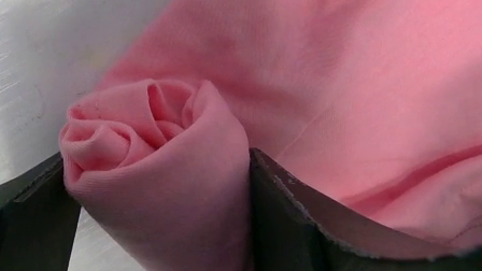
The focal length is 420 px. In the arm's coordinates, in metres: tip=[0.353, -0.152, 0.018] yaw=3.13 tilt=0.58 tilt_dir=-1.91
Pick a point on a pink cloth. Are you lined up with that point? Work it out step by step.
Pink cloth: pixel (346, 42)
Going straight down, the gripper lands at: (162, 154)
Error right in the picture: about 0.068 m
Error up in the picture: about 0.038 m
Picture right, in the arm's axes = (cos(yaw), sin(yaw)) = (cos(3.13), sin(3.13)) = (-1.000, 0.012)
Picture up, in the arm's axes = (-sin(yaw), cos(yaw)) = (-0.012, -1.000)
Move = error right * picture right + error up * picture up = 0.068 * (-1.000, 0.012) + 0.038 * (-0.012, -1.000) = (-0.068, -0.037) m
Target = tip + move = (0.353, -0.152) + (-0.068, -0.037) = (0.285, -0.189) m
Length of the move = sqrt((-0.068)^2 + (-0.037)^2) = 0.077 m
Lined up (within 0.02 m)? 0.077 >= 0.02, so no
